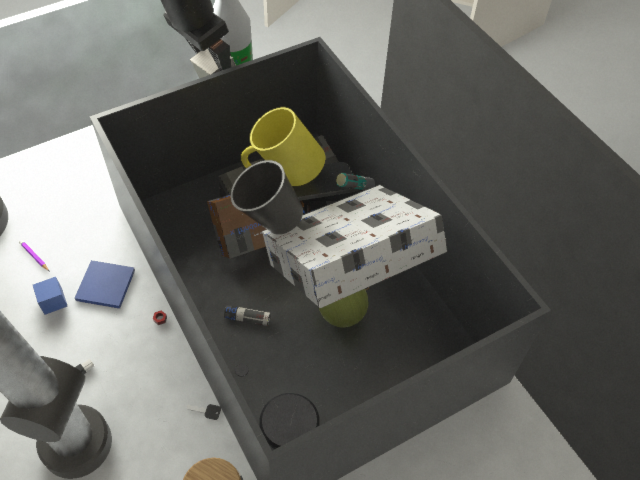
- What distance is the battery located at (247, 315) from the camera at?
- 1125 mm
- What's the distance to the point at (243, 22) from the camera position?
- 1262 mm
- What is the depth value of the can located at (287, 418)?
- 1014 mm
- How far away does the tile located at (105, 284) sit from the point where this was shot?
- 1168 mm
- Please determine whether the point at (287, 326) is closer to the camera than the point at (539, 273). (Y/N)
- Y
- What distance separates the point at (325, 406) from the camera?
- 1062 mm
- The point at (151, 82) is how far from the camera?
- 1625 mm
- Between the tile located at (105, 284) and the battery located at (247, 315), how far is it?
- 242 mm
